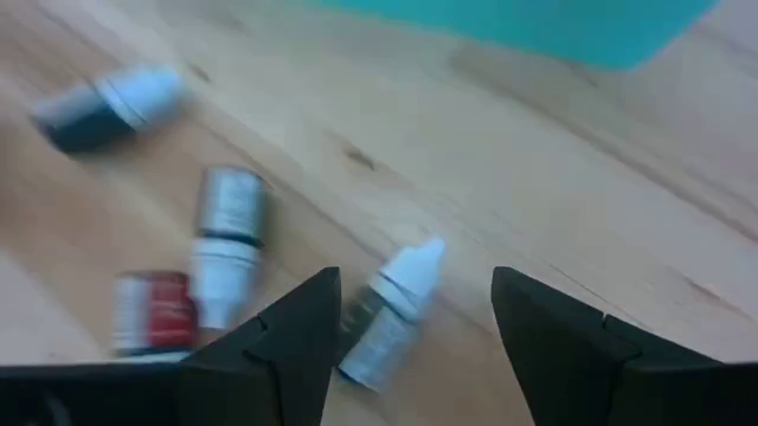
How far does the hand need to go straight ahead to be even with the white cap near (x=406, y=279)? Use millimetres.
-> 5 mm
